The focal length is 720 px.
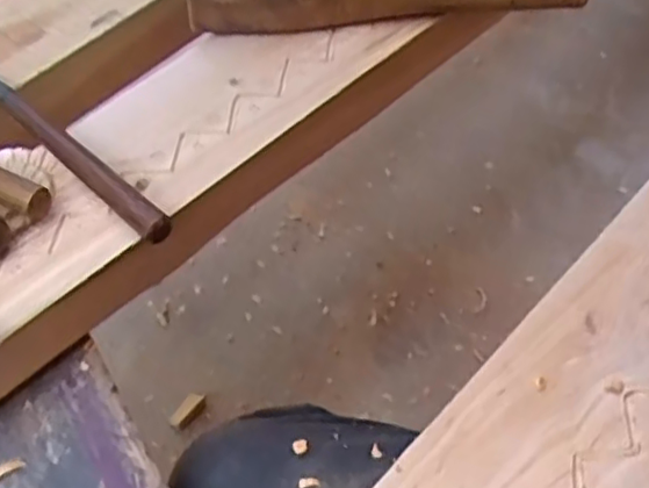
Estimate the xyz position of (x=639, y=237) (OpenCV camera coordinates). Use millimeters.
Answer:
(181, -4, 415)

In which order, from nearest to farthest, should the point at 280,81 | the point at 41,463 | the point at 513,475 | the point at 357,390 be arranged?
the point at 513,475 → the point at 41,463 → the point at 280,81 → the point at 357,390

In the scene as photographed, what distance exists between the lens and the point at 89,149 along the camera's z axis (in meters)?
0.440

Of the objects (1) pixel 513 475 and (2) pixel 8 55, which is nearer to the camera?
(1) pixel 513 475

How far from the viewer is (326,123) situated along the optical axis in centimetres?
48.9

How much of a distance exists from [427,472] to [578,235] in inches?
36.68

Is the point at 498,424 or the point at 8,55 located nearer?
the point at 498,424

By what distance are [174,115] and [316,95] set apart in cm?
9.5

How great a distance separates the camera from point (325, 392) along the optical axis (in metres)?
0.983

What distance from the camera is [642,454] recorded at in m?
0.346

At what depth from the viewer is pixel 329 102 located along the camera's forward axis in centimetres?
48.3

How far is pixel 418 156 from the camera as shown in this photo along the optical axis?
4.093 ft

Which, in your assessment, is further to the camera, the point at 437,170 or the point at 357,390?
the point at 437,170

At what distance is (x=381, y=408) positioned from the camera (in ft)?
3.171

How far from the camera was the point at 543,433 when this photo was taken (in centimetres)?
35.0

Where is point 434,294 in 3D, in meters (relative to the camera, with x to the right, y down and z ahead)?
(0.169, 0.077, 1.107)

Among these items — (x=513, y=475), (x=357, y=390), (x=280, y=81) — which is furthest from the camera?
(x=357, y=390)

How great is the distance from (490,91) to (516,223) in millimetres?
324

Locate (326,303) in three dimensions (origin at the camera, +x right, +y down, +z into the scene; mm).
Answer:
(3, 90, 1090)

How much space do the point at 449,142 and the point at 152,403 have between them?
66.9 centimetres

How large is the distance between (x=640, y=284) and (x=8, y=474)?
1.178ft

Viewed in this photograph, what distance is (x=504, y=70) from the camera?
1404mm

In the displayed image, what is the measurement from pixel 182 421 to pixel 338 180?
1.535ft
